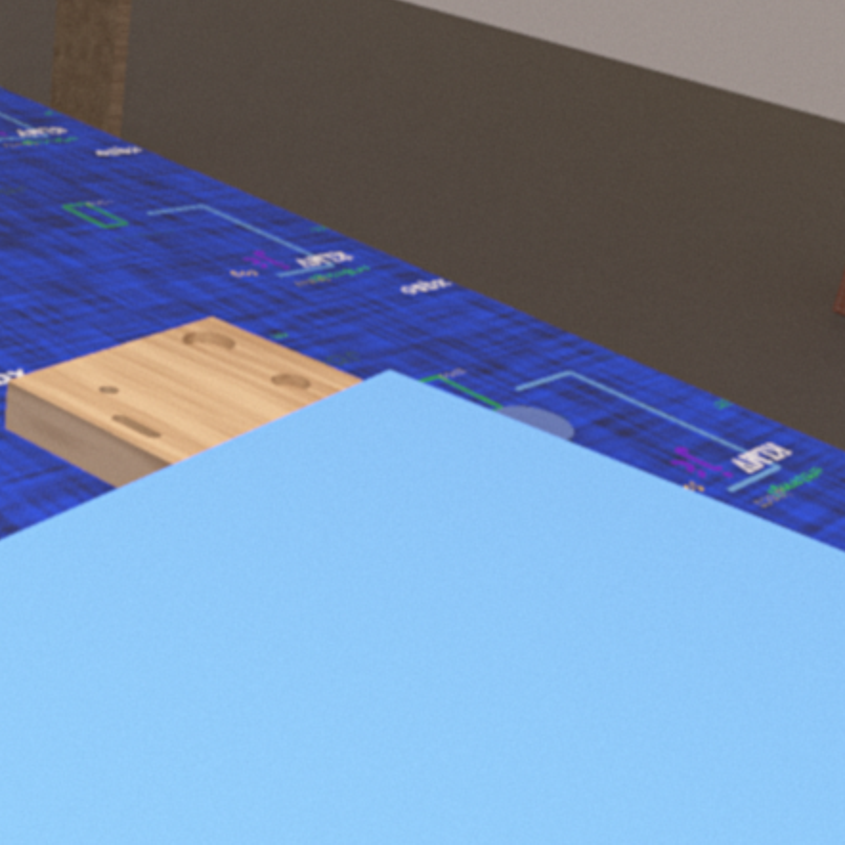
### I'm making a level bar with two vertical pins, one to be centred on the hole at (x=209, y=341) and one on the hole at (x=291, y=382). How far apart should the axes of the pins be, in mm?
approx. 35 mm

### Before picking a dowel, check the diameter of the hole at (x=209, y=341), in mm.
approx. 16 mm

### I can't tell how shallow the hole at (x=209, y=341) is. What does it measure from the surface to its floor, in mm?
approx. 4 mm

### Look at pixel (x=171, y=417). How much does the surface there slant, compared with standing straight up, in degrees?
approx. 90°

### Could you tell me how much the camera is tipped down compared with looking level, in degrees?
approx. 24°

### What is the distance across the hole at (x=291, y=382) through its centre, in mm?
approx. 12 mm

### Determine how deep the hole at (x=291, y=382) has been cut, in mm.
approx. 4 mm

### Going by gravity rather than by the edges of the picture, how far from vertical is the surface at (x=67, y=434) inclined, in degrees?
approx. 0°

